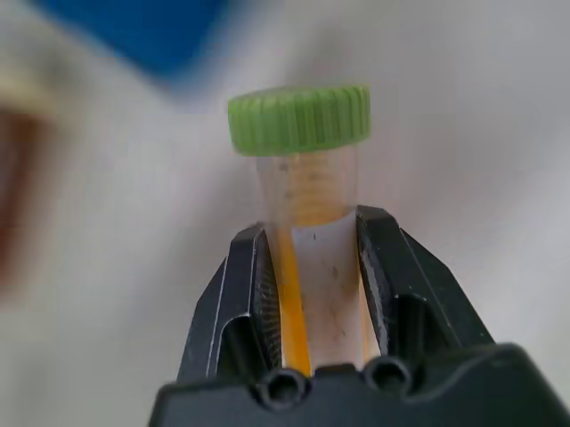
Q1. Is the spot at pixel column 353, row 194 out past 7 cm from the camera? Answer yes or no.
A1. Yes

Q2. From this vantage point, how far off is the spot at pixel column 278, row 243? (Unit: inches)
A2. Looks like 3.5 in.

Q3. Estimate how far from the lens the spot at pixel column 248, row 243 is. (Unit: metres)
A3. Depth: 0.087 m.

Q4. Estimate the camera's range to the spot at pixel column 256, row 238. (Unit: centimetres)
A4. It's 8.8 cm away.

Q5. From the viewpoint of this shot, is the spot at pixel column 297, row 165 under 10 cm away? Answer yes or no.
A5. Yes

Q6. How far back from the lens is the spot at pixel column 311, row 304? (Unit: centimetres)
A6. That's 9.2 cm.

